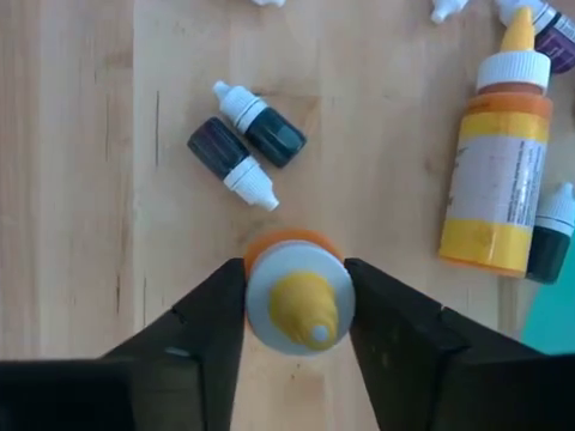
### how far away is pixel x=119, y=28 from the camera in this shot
17.8 cm

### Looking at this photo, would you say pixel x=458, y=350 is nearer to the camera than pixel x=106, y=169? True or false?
True

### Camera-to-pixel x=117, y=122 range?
17.8 cm

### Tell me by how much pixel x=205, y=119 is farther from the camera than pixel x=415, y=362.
11.0 cm

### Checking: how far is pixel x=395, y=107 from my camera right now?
19.3 cm

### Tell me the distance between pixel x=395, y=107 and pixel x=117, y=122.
13.3 cm

